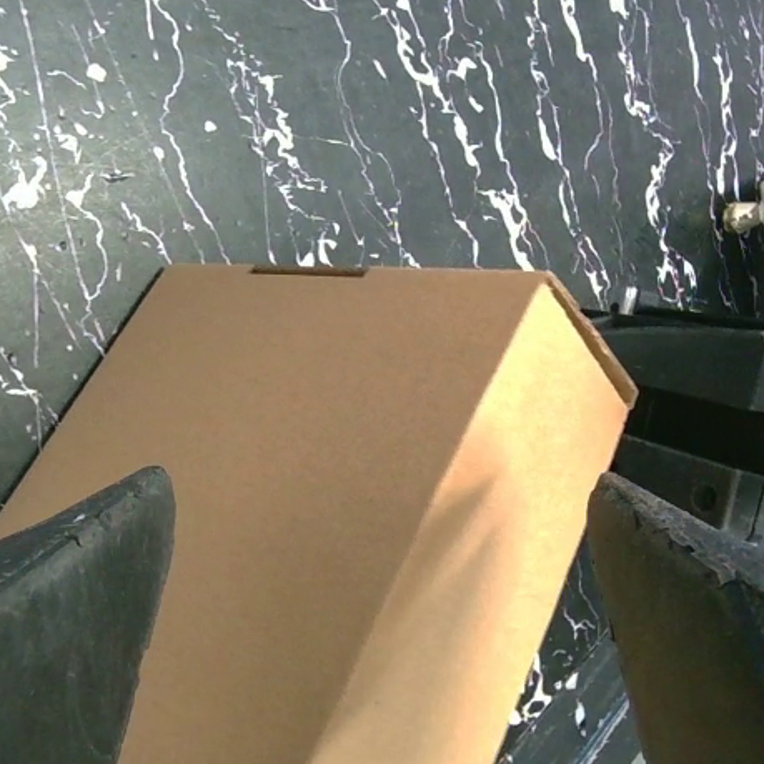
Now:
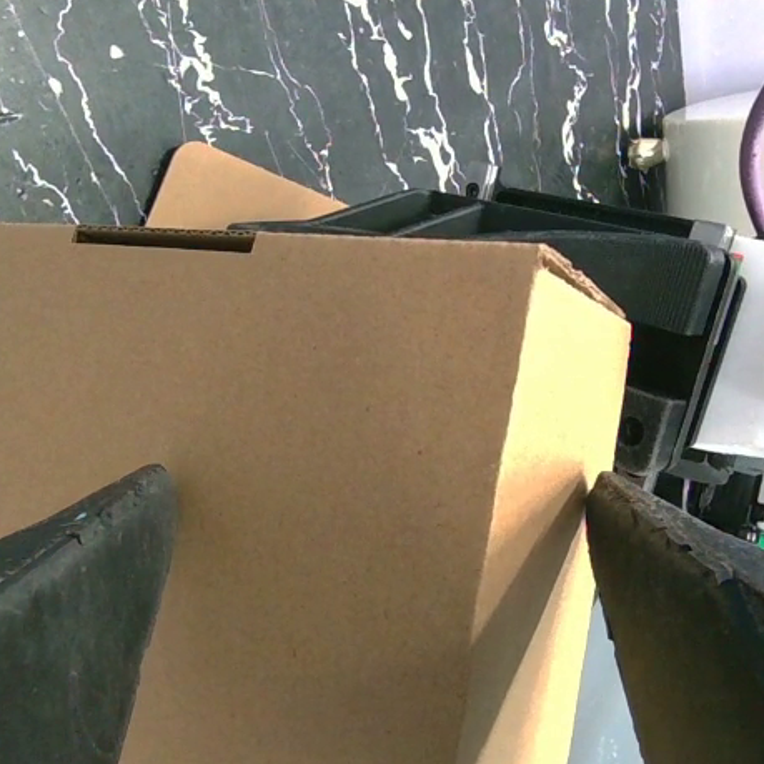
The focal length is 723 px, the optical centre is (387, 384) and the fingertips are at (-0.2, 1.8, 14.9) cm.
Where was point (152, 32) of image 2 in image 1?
[241, 110]
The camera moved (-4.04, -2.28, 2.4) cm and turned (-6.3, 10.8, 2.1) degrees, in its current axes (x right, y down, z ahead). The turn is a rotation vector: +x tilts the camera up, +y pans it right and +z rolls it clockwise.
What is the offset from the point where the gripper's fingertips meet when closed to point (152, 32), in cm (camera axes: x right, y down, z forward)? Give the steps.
Match in image 1: (241, 110)
Lens distortion: small
Without the rotation = (241, 110) rotated by (6.3, -10.8, -2.1) degrees = (67, 3)
Parallax in x = 67 - 152 = -85 px
Pixels from centre = 67 - 387 = -320 px
Depth = (focal length * move right - pixels from centre * move ahead) / parallax = (723 * (-4.04) - (-320) * 2.4) / (-85) = (-2920.92 - (-768)) / (-85) = -2152.92 / (-85) = 25.3 cm
Right of the camera: about -8.3 cm
Down from the camera: about -12.5 cm
From the fingertips = (right, down, depth) - fingertips = (-8.3, -12.5, 25.3) - (-0.2, 1.8, 14.9) = (-8.1, -14.3, 10.4) cm
Between the fingers? no
